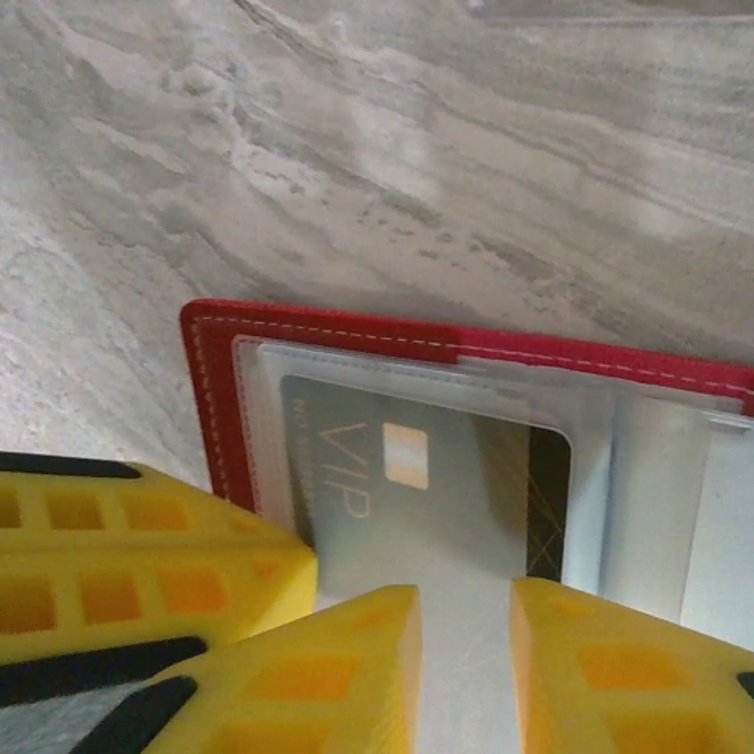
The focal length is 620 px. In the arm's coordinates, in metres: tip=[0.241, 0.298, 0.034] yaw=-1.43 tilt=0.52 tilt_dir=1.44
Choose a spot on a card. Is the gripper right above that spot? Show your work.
Card: pixel (410, 503)
Going straight down, the gripper lands at: (494, 575)
Offset right in the picture ≈ -0.015 m
Offset up in the picture ≈ 0.010 m
Picture right, in the arm's axes = (cos(yaw), sin(yaw)) = (cos(-1.43), sin(-1.43)) = (0.140, -0.990)
Picture up, in the arm's axes = (-sin(yaw), cos(yaw)) = (0.990, 0.140)
Move = offset right × picture right + offset up × picture up = -0.015 × (0.140, -0.990) + 0.010 × (0.990, 0.140) = (0.008, 0.016) m
New position = tip + move = (0.241, 0.298) + (0.008, 0.016) = (0.249, 0.314) m
Distance to move = √(0.008² + 0.016²) = 0.018 m
Lined up (within 0.02 m)? 0.018 < 0.02, so yes
